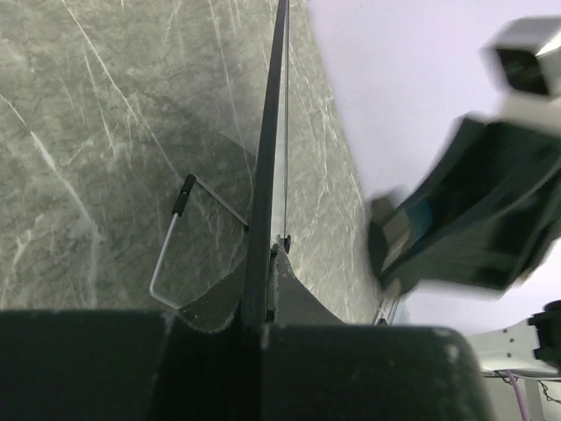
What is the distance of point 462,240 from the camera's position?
205mm

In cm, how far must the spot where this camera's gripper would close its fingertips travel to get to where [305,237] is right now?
43.7

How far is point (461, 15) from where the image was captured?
657 mm

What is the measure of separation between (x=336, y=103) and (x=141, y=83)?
0.531 metres

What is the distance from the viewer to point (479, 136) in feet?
0.738

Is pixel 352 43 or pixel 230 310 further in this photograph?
pixel 352 43

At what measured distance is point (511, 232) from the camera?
0.207 metres

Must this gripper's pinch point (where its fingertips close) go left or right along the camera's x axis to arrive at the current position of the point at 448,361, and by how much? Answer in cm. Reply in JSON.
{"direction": "right", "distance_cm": 2.1}

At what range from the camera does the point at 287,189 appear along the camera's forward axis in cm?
56.2

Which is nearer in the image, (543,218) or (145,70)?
(543,218)

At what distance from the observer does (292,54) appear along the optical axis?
65.0 centimetres

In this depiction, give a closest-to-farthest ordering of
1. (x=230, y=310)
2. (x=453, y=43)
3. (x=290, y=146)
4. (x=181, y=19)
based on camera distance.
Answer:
1. (x=230, y=310)
2. (x=181, y=19)
3. (x=290, y=146)
4. (x=453, y=43)

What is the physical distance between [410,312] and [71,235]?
937 mm

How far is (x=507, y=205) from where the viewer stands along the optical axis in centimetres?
19.2

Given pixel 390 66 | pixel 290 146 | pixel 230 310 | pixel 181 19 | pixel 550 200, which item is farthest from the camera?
pixel 390 66

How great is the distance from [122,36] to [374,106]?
0.599 m

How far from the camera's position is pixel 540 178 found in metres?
0.185

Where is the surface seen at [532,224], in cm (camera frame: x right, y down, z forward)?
(14.9, 0.7, 19.9)

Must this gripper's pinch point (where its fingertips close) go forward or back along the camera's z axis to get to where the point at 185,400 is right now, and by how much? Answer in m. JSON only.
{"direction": "back", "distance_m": 0.111}

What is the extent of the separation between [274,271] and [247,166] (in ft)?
1.268

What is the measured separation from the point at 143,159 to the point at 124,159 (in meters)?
0.021

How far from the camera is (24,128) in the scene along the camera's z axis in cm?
26.4

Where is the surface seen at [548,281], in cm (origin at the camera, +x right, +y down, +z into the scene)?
(61.6, 15.6, 77.7)

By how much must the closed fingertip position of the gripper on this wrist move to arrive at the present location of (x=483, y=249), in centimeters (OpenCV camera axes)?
(13.3, 0.5, 6.2)

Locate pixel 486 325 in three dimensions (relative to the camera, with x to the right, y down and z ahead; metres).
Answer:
(0.545, 0.298, 0.895)

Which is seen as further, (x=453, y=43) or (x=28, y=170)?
(x=453, y=43)

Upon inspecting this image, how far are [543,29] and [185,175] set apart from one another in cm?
32.9
